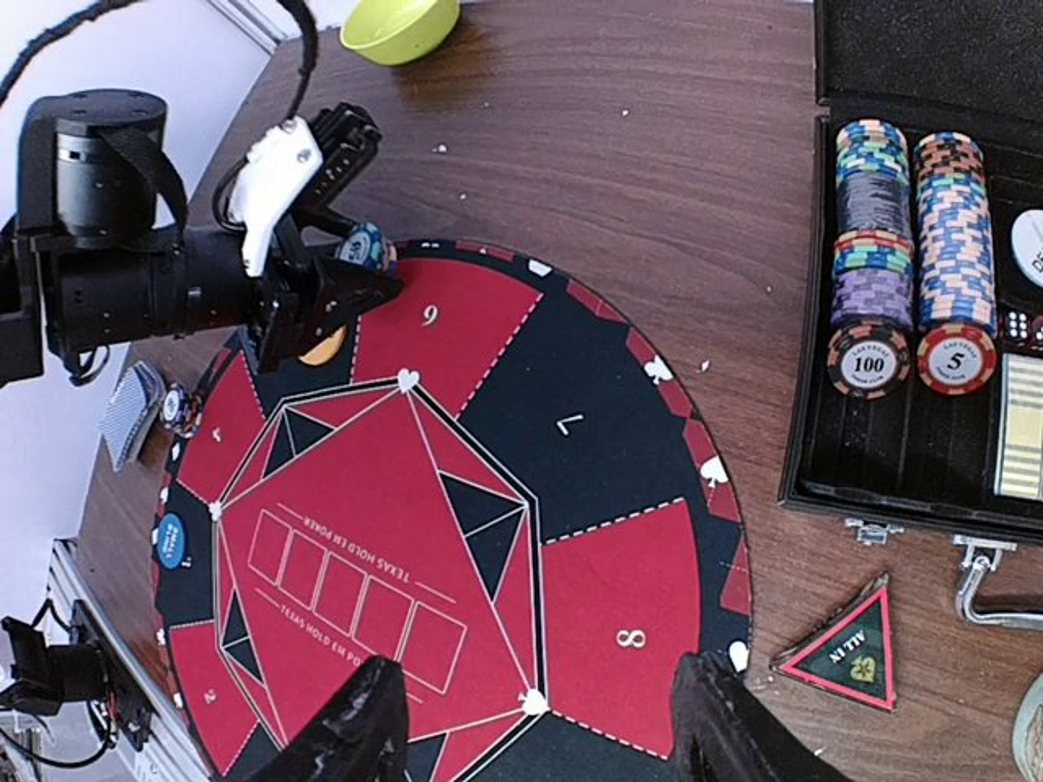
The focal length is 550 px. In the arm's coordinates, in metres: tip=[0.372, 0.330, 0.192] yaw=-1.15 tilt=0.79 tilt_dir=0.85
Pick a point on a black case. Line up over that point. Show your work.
Black case: at (906, 456)
Where the gripper would land: (677, 595)
Error right in the picture ≈ 0.116 m
Error up in the picture ≈ 0.053 m
Picture right, in the arm's axes = (cos(yaw), sin(yaw)) = (cos(-1.15), sin(-1.15)) = (0.408, -0.913)
Picture up, in the arm's axes = (-sin(yaw), cos(yaw)) = (0.913, 0.408)
Move = error right · picture right + error up · picture up = 0.116 · (0.408, -0.913) + 0.053 · (0.913, 0.408) = (0.096, -0.084) m
New position = tip + move = (0.372, 0.330) + (0.096, -0.084) = (0.468, 0.246) m
Distance to move = √(0.096² + (-0.084)²) = 0.128 m
Lined up before moving (within 0.02 m)? 0.128 ≥ 0.02, so no
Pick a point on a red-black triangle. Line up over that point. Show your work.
Red-black triangle: at (844, 658)
Where the gripper would land: (677, 595)
Error right in the picture ≈ 0.080 m
Error up in the picture ≈ -0.037 m
Picture right, in the arm's axes = (cos(yaw), sin(yaw)) = (cos(-1.15), sin(-1.15)) = (0.408, -0.913)
Picture up, in the arm's axes = (-sin(yaw), cos(yaw)) = (0.913, 0.408)
Move = error right · picture right + error up · picture up = 0.080 · (0.408, -0.913) + (-0.037) · (0.913, 0.408) = (-0.001, -0.088) m
New position = tip + move = (0.372, 0.330) + (-0.001, -0.088) = (0.371, 0.242) m
Distance to move = √((-0.001)² + (-0.088)²) = 0.088 m
Lined up before moving (within 0.02 m)? 0.088 ≥ 0.02, so no
